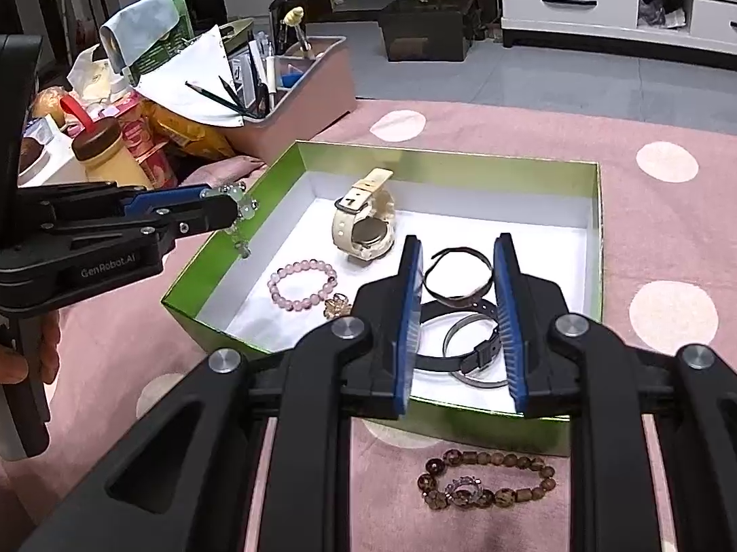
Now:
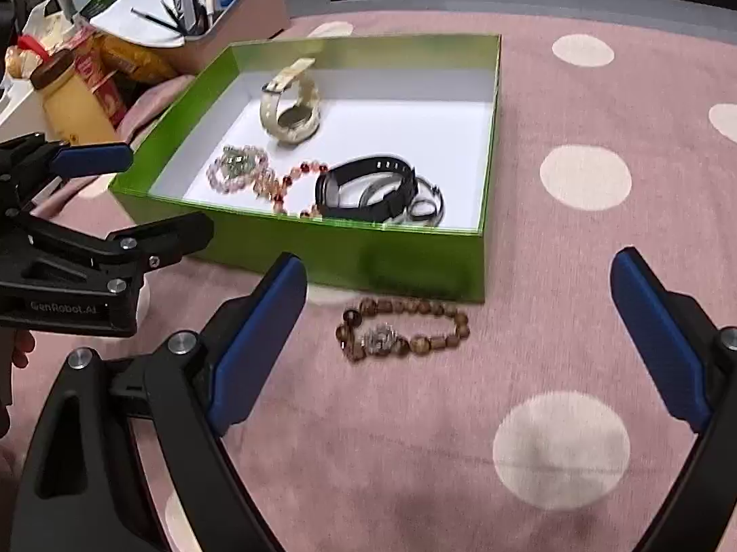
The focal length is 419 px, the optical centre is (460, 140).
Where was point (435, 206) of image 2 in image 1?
hidden
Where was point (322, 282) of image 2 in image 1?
[401, 427]
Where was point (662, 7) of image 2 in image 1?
[720, 80]
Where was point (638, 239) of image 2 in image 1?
hidden
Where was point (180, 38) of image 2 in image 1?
[238, 117]
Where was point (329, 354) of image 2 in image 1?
[408, 499]
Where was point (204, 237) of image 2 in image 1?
moved
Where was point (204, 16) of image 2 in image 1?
[265, 96]
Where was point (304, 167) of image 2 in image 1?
hidden
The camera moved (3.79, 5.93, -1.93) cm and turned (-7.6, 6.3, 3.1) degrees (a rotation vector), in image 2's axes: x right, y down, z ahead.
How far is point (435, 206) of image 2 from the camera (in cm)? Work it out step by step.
Same point in image 1: hidden, so can't triangulate
Depth by eye ≈ 29.7 cm
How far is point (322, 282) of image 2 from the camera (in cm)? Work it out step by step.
Same point in image 1: (401, 427)
Lens distortion: too large to triangulate
Depth by eye ≈ 24.7 cm
